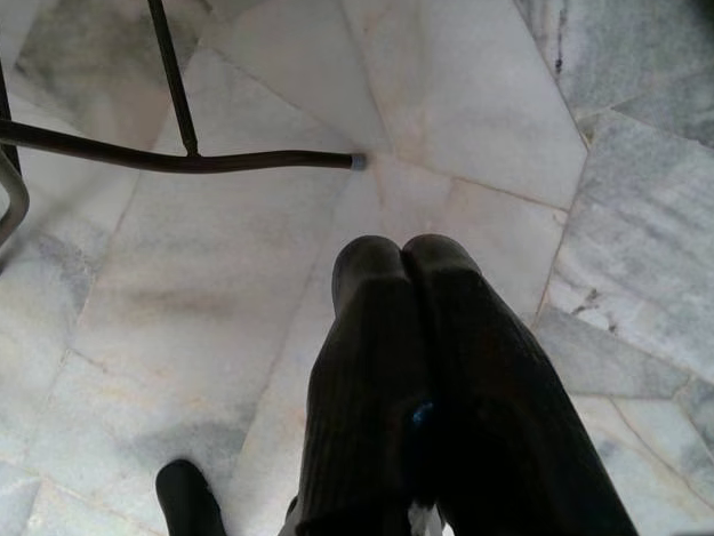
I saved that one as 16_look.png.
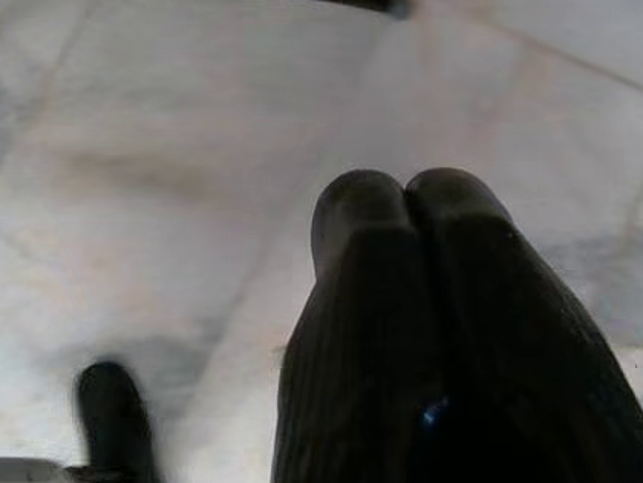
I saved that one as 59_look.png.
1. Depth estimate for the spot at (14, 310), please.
69.6 centimeters or so.
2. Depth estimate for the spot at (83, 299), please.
It's 68.4 centimeters away.
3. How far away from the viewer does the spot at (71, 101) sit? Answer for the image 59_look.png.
Close to 69.8 centimeters.
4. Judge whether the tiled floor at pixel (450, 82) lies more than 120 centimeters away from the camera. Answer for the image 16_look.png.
No
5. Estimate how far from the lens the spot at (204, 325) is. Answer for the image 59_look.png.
That's 66.7 centimeters.
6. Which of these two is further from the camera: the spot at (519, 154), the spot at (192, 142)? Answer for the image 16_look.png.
Probably the spot at (519, 154).
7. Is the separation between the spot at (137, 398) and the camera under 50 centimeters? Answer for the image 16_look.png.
No
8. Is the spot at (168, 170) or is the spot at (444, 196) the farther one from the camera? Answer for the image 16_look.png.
The more distant is the spot at (444, 196).
